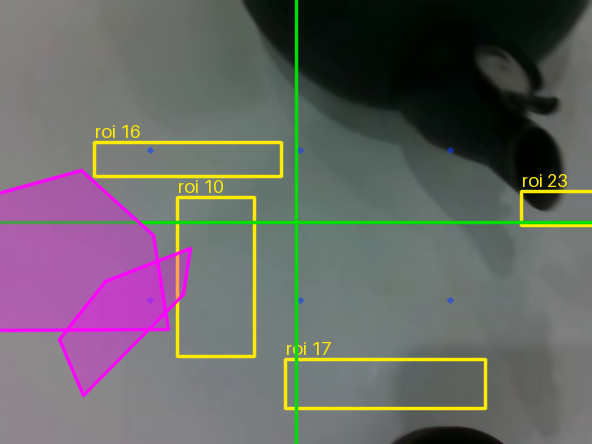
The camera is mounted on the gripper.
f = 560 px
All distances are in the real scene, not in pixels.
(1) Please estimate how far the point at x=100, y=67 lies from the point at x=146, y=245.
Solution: I'd say 7.4 cm.
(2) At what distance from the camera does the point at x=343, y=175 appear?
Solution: Looks like 22.8 cm.
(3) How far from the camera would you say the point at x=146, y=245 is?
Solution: 21.1 cm from the camera.
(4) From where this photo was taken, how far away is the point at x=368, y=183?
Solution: I'd estimate 22.9 cm.
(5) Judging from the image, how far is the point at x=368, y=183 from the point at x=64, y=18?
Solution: I'd say 13.9 cm.
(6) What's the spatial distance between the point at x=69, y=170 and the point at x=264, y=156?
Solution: Roughly 7.4 cm in a straight line.
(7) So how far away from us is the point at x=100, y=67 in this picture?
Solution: Estimated at 22.4 cm.
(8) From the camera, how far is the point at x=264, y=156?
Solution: Depth: 22.5 cm.
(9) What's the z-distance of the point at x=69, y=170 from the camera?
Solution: I'd say 21.3 cm.
